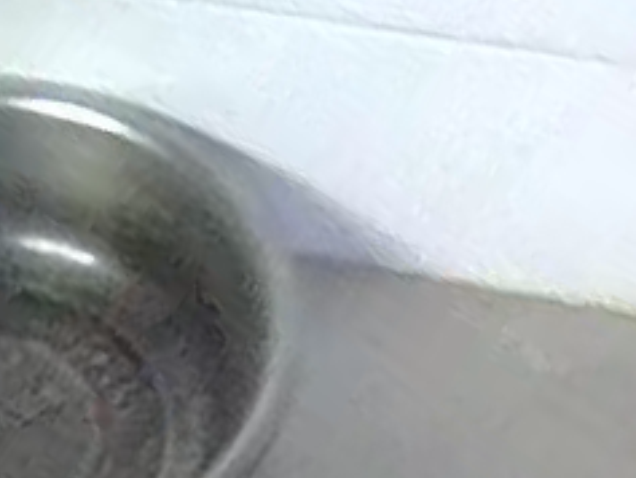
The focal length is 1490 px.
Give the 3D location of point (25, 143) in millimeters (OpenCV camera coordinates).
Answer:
(-165, -54, 827)

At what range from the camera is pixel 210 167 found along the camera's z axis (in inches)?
31.68

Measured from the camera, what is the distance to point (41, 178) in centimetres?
83.2

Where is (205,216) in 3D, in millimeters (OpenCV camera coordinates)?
(-61, -12, 804)

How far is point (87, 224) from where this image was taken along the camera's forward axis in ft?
2.743

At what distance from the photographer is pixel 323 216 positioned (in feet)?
3.002

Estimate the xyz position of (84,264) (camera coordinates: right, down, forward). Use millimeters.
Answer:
(-133, 15, 839)

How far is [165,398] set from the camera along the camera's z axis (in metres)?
0.805

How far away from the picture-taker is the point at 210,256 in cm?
79.9

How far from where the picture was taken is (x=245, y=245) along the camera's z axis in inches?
30.70

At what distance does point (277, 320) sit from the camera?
0.756 meters

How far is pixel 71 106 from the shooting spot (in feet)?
2.689
